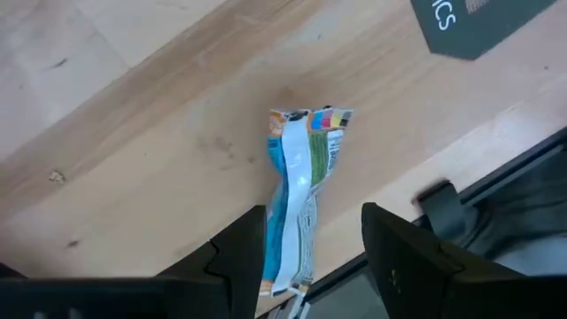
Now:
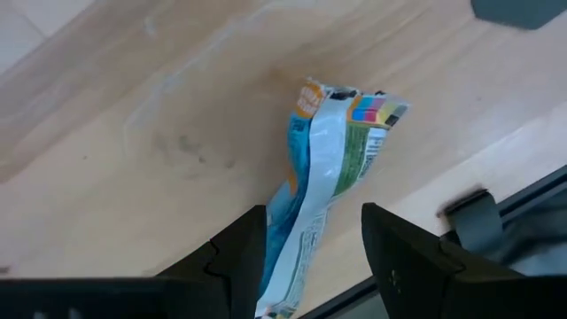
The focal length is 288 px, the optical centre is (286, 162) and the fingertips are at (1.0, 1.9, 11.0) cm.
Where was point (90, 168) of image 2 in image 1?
[148, 163]
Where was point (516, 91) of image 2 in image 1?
[465, 105]
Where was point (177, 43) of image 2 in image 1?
[219, 71]
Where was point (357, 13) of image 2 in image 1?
[346, 48]
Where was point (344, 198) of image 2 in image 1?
[324, 187]
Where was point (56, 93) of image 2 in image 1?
[129, 108]
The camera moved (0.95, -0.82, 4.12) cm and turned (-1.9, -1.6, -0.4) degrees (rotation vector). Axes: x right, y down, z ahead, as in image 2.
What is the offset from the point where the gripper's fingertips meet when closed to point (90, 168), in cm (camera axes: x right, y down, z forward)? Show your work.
Same point in image 1: (148, 163)
Lens distortion: small
With the camera's turn undone = (148, 163) rotated by (1.9, 1.6, 0.4) degrees = (158, 153)
Shift in x = 158 - 90 = 68 px
Pixels from centre = 158 - 286 = -128 px
Depth = (focal length * move right - pixels from centre * move ahead) / shift = (288 * 0.95 - (-128) * 4.12) / 68 = (273.6 - (-527.36)) / 68 = 800.96 / 68 = 11.8 cm
Right of the camera = (x - centre x) * depth / focal length = (90 - 286) * 11.8 / 288 = -8.0 cm
Down from the camera = (y - centre y) * depth / focal length = (168 - 162) * 11.8 / 288 = 0.2 cm
Offset = (right, down, depth) - fingertips = (-8.0, 0.2, 11.8) - (1.0, 1.9, 11.0) = (-9.0, -1.7, 0.8) cm
If I closed now, would that point be between the fingertips? no
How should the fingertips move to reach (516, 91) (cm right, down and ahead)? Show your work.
Same point in image 1: (465, 105)
Lens distortion: small
With the camera's turn undone = (465, 105) rotated by (1.9, 1.6, 0.4) degrees = (478, 95)
Shift in x = 478 - 516 = -38 px
Pixels from centre = 478 - 286 = 192 px
Depth = (focal length * move right - pixels from centre * move ahead) / shift = (288 * 0.95 - 192 * 4.12) / (-38) = (273.6 - 791.04) / (-38) = -517.44 / (-38) = 13.6 cm
Right of the camera ≈ 11.1 cm
Down from the camera ≈ -3.4 cm
Offset = (right, down, depth) - fingertips = (11.1, -3.4, 13.6) - (1.0, 1.9, 11.0) = (10.1, -5.3, 2.6) cm
If I closed now, would that point be between the fingertips? no
